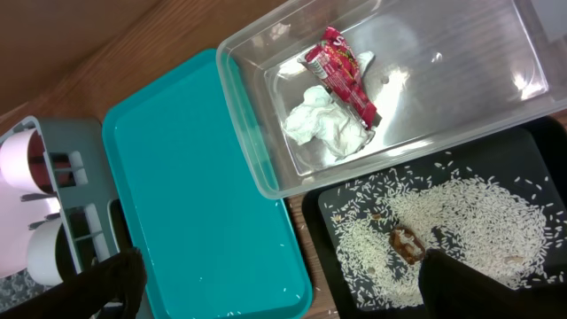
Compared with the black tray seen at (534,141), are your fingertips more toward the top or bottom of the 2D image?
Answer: bottom
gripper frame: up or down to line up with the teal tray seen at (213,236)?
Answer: down
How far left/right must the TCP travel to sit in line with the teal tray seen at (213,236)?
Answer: 10.8 centimetres to the left
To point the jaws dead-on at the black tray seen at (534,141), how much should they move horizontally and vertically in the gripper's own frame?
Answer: 26.2 centimetres to the right; 3.5 centimetres down
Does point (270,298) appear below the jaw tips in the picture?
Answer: yes
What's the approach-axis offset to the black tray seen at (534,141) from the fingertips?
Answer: 20.6 centimetres
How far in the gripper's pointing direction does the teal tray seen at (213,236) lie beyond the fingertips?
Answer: 29.1 centimetres
